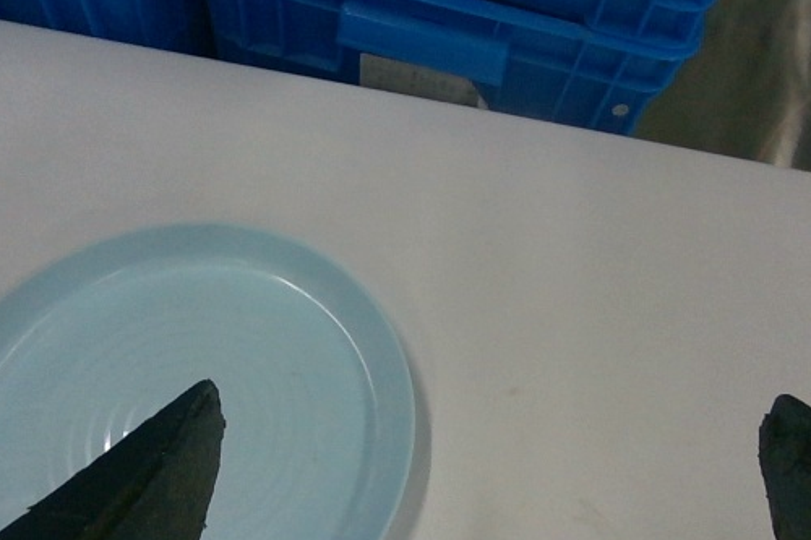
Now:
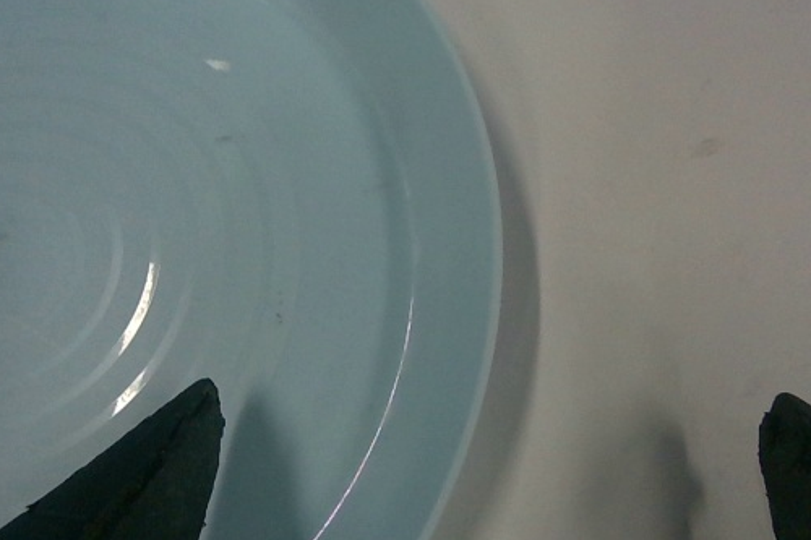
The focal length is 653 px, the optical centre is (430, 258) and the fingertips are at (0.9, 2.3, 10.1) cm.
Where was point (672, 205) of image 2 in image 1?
[494, 417]
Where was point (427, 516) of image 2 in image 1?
out of view
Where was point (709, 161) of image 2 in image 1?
[513, 397]
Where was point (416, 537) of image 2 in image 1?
out of view
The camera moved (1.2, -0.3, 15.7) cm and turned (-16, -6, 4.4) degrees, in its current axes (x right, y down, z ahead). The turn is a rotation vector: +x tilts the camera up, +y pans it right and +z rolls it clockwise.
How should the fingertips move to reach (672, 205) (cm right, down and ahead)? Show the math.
Same point in image 1: (494, 417)
Lens distortion: small
Without the rotation = (494, 417) rotated by (16, 6, -4.4) degrees = (567, 225)
Parallax in x = 567 - 672 = -105 px
Pixels from centre = 567 - 430 = 137 px
Depth = (focal length * move right - pixels from centre * move ahead) / parallax = (653 * 1.2 - 137 * 15.7) / (-105) = (783.6 - 2150.9) / (-105) = -1367.3 / (-105) = 13.0 cm
Right of the camera = (x - centre x) * depth / focal length = (672 - 430) * 13.0 / 653 = 4.8 cm
Down from the camera = (y - centre y) * depth / focal length = (205 - 258) * 13.0 / 653 = -1.1 cm
Offset = (right, down, depth) - fingertips = (4.8, -1.1, 13.0) - (0.9, 2.3, 10.1) = (3.9, -3.4, 2.9) cm
Between the fingers? no
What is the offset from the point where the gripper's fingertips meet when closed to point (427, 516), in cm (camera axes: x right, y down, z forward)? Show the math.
Same point in image 1: out of view, so can't triangulate
Estimated depth ≈ 10.0 cm
Right of the camera = (x - centre x) * depth / focal length = (427 - 430) * 10.0 / 653 = 0.0 cm
Down from the camera = (y - centre y) * depth / focal length = (516 - 258) * 10.0 / 653 = 4.0 cm
Offset = (right, down, depth) - fingertips = (0.0, 4.0, 10.0) - (0.9, 2.3, 10.1) = (-0.9, 1.7, -0.1) cm
Between the fingers? maybe
